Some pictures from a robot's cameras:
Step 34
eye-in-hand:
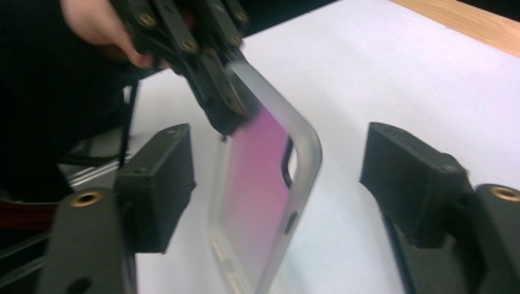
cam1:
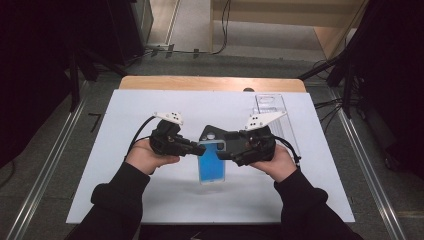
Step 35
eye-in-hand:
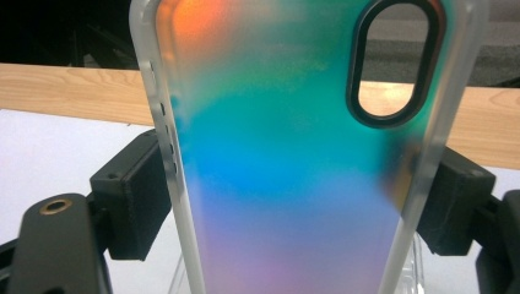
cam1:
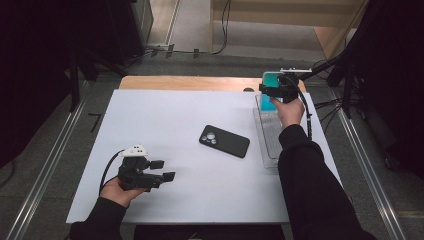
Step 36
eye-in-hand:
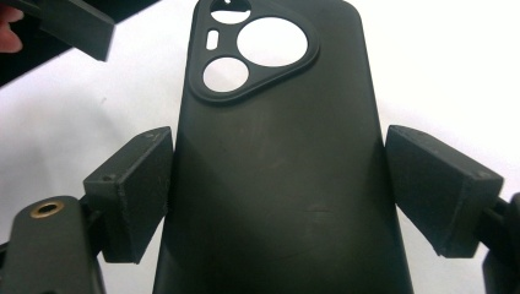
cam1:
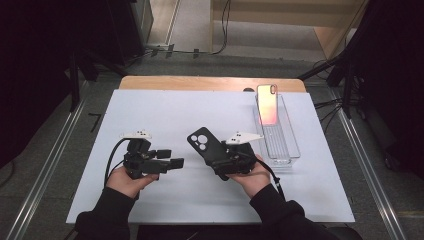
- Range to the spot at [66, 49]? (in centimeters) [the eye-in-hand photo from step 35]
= 126.4
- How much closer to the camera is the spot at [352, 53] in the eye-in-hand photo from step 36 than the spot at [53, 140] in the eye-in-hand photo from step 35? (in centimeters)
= 18.7
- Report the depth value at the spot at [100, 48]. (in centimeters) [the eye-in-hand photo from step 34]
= 22.1
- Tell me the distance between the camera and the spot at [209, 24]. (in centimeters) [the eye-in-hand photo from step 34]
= 16.3
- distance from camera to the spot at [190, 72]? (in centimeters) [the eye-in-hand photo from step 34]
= 14.0
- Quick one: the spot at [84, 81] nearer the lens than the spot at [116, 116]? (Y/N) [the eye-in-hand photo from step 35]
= N
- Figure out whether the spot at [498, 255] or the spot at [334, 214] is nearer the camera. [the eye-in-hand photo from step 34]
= spot at [498, 255]
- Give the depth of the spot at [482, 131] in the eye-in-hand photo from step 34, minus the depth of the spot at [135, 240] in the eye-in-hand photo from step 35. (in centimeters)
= 20.0
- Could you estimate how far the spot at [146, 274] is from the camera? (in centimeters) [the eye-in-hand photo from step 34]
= 25.2
